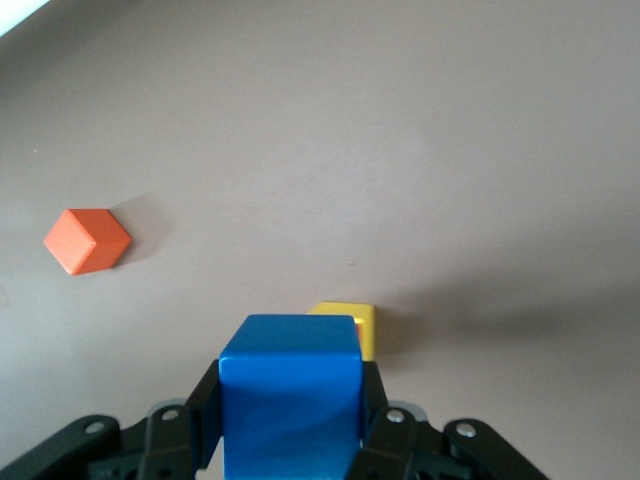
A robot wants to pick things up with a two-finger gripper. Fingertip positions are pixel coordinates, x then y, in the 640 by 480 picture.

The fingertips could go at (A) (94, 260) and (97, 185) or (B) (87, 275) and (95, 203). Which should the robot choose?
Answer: B

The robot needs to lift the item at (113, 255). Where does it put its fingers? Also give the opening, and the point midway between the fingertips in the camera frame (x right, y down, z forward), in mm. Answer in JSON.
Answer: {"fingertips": [[91, 199], [99, 280]], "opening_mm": 88, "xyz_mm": [-246, -1, 416]}

